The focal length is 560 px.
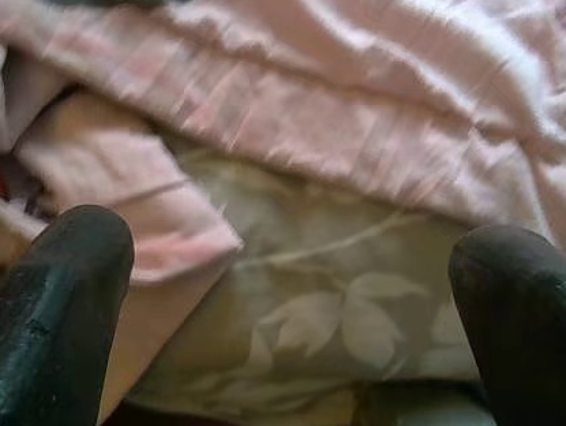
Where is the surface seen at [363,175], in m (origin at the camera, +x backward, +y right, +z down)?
(-0.278, 0.040, -0.019)

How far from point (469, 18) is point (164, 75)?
16.6 centimetres

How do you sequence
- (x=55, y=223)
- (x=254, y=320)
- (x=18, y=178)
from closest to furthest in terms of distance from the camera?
(x=55, y=223)
(x=18, y=178)
(x=254, y=320)

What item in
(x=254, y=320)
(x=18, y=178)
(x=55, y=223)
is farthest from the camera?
(x=254, y=320)

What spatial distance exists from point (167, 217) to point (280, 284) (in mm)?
68

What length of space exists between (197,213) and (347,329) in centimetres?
10.0

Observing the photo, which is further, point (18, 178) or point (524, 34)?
point (524, 34)

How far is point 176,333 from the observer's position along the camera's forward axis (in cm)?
28.9

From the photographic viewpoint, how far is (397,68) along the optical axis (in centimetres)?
28.4

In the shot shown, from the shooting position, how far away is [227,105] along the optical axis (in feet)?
0.932

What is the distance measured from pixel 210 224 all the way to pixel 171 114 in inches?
2.37

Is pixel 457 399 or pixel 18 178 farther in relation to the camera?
pixel 457 399

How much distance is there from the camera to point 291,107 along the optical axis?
0.940 feet

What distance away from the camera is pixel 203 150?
0.286 meters

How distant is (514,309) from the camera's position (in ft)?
0.265

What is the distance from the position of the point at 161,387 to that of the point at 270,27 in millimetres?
219

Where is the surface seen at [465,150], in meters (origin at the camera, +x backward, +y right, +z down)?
(-0.278, 0.091, -0.031)

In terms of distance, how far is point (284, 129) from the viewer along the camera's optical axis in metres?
0.284

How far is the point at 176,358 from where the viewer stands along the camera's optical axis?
29.8 centimetres

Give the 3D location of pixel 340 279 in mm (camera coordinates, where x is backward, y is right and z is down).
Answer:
(-285, 29, 34)

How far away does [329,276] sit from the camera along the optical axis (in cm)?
28.5

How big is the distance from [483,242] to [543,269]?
18mm
